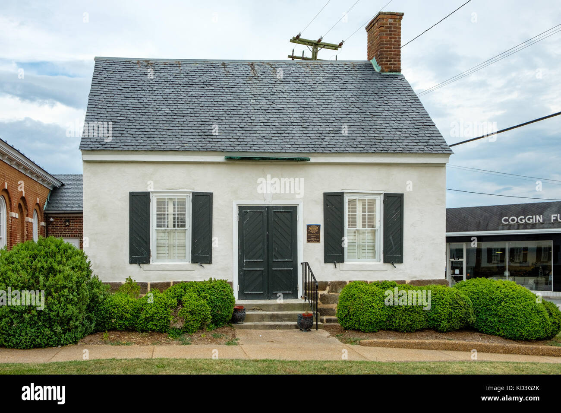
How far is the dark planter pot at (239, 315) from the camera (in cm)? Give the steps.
Edge pixels: (238, 305), (238, 323)
Real size ≈ 40.2 cm
Apparent size = 323 - 305 = 18 px
Focal length ≈ 480 px
Distance from the camera = focal length · real size / apparent size = 480 · 40.2 / 18 = 1072.0 cm
